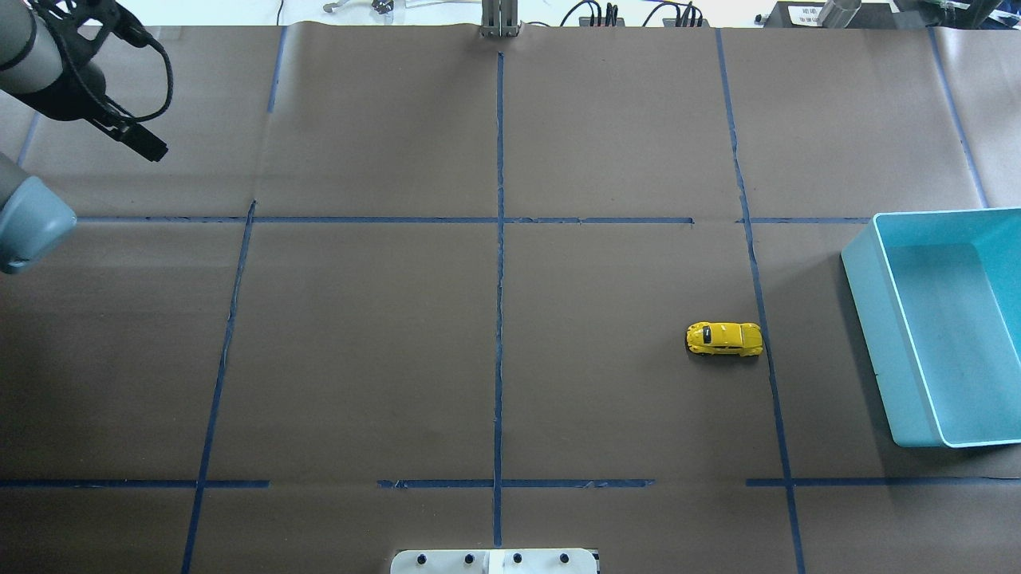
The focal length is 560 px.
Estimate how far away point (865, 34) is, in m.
1.04
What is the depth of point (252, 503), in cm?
74.2
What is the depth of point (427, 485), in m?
0.76
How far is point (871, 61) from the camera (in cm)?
102.1
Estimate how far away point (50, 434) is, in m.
0.77
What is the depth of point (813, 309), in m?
0.85
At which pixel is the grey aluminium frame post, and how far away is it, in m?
(499, 18), 0.991 m
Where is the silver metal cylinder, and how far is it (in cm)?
(833, 13), 107.6 cm
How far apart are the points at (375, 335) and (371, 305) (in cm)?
4.9
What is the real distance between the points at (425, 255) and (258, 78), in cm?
46.4
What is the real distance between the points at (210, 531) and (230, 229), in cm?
44.5
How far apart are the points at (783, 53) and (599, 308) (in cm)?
61.5
